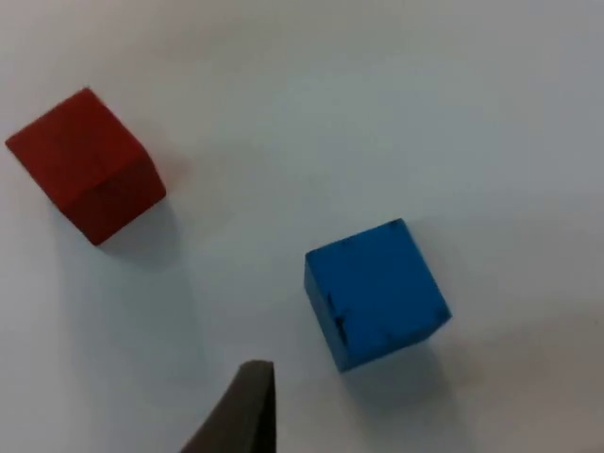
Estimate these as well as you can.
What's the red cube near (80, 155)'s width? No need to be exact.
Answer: Around 65 mm.
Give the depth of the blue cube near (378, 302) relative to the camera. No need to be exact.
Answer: Around 247 mm.
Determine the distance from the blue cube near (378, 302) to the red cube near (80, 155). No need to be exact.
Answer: Around 153 mm.
